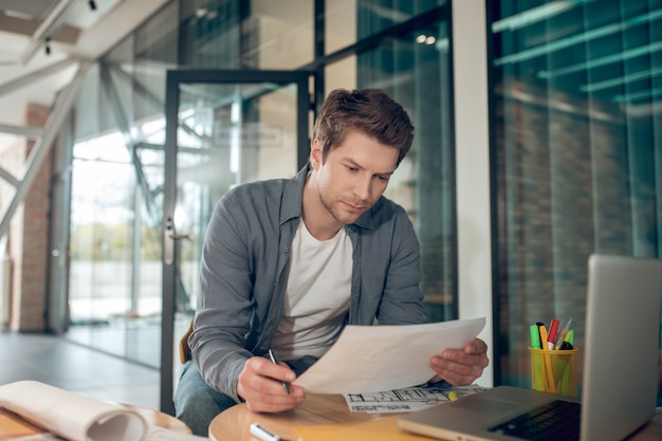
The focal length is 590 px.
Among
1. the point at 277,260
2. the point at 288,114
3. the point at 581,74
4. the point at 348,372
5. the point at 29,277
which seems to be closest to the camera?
the point at 348,372

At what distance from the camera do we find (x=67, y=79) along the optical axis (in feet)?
23.5

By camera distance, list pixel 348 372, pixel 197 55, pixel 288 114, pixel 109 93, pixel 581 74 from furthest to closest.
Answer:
pixel 109 93 → pixel 197 55 → pixel 288 114 → pixel 581 74 → pixel 348 372

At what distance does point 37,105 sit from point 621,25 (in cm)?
754

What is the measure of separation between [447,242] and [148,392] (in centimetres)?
230

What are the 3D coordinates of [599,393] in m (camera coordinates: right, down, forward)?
(0.31, 0.20, 0.69)

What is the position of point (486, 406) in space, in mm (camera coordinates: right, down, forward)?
(239, 286, 906)

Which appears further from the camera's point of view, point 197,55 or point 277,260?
point 197,55

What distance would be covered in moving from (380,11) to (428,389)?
2437 mm

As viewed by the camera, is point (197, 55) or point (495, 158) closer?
point (495, 158)

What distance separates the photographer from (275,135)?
368 cm

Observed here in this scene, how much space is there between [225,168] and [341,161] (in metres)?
2.61

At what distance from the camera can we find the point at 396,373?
95 cm

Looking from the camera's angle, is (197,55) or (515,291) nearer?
(515,291)

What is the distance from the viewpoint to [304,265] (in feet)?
4.89

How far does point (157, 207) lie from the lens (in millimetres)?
4957

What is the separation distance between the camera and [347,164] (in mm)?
1321

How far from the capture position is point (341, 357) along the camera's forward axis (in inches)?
33.1

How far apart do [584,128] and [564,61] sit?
0.94 feet

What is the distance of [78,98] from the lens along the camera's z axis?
6.93 metres

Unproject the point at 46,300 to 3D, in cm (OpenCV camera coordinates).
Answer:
(-371, 105, 768)

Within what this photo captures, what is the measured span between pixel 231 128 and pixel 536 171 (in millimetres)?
2088

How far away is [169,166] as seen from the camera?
3404mm
